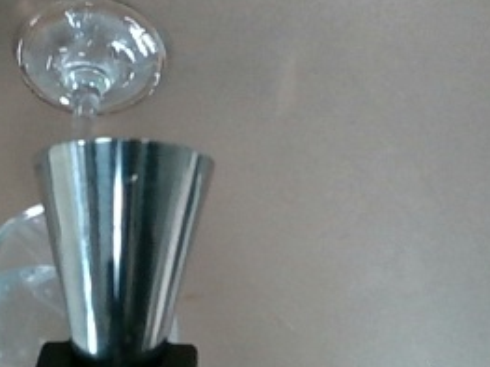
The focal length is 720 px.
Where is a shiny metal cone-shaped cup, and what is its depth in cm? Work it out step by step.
Position in the image: (122, 198)
Opposite edges: (76, 350), (129, 141)
Apparent span = √((129 - 76)² + (350 - 141)²) = 216 px
True span ≈ 4.6 cm
Distance from the camera = focal length × true span / apparent span = 720 × 4.6 / 216 = 15.3 cm
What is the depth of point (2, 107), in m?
0.361
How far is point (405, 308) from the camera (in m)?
0.505
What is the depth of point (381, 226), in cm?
43.5
